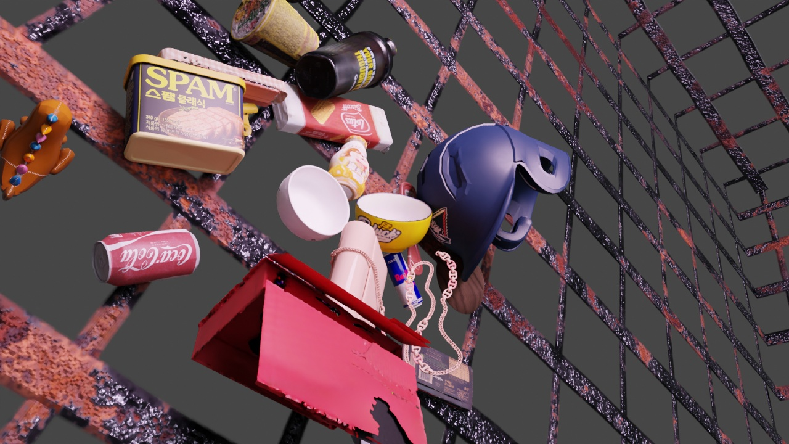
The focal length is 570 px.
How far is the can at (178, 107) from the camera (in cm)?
68.1
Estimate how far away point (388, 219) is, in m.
0.838
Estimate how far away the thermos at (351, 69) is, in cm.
91.3
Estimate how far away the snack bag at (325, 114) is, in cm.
91.4
